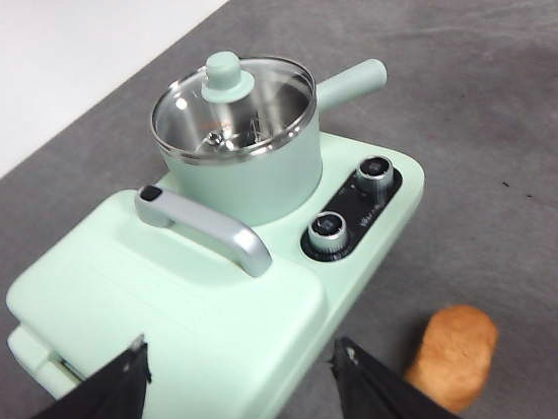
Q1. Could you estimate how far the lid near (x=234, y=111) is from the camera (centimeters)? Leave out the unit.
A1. 42.9

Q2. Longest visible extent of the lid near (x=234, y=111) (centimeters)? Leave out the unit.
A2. 15.8

